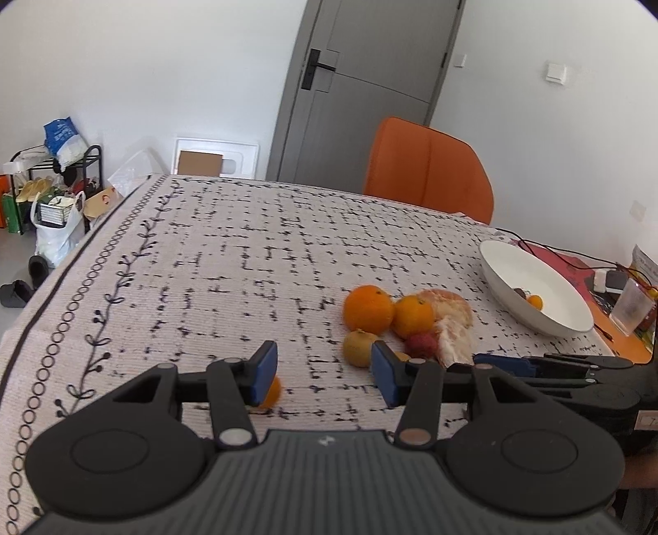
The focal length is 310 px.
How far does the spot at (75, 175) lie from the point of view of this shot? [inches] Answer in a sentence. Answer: Looking through the camera, the spot at (75, 175) is about 47.9 inches away.
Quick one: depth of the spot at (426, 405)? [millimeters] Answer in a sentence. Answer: The spot at (426, 405) appears at a camera distance of 72 millimeters.
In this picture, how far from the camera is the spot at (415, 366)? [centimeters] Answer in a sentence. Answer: The z-distance from the camera to the spot at (415, 366) is 10.0 centimeters.
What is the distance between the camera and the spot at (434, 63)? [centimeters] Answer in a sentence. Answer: The spot at (434, 63) has a depth from the camera of 142.4 centimeters.
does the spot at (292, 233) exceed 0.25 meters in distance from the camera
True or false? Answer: true
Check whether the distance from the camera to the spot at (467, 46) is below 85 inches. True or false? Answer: true
